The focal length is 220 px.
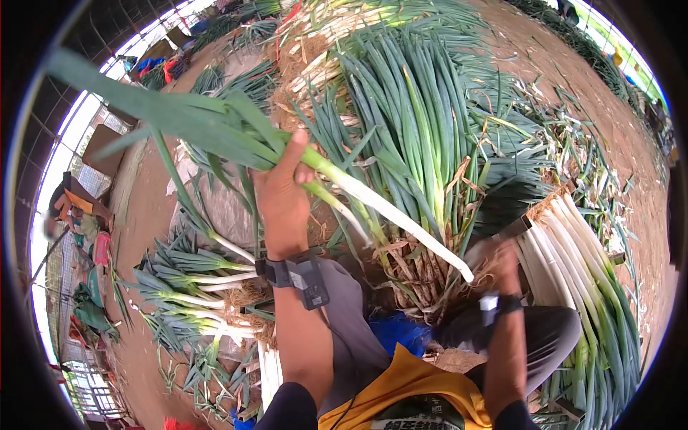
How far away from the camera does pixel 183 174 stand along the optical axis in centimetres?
124.8

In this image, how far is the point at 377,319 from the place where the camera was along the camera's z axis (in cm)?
70.1

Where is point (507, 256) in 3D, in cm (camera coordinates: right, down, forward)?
(34.2, 8.7, 37.6)

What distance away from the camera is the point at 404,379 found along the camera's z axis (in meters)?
0.337

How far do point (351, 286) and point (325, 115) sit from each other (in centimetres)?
60.7

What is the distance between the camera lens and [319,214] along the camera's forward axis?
0.911 m

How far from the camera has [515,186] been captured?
2.005 ft

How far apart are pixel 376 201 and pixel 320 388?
285 mm

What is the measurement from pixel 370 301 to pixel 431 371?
0.397 metres

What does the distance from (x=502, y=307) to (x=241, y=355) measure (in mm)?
997

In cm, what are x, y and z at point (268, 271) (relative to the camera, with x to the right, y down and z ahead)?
(-10.1, 7.0, 26.3)

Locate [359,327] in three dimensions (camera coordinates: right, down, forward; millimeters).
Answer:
(19, 185, 332)

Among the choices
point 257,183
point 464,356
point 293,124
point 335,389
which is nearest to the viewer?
point 257,183

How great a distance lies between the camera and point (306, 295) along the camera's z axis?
23.3 cm

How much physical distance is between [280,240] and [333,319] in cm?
15.7

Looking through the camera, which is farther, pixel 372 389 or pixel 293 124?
pixel 293 124

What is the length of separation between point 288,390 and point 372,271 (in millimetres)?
606

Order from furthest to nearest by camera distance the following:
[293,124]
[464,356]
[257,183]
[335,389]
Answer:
[293,124] → [464,356] → [335,389] → [257,183]

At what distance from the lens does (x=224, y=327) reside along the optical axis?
71.5 cm

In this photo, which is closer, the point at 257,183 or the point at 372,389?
the point at 257,183

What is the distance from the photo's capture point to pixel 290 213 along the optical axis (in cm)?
25.1

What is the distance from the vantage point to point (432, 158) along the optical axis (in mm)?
580

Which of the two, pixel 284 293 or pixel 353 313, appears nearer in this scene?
pixel 284 293
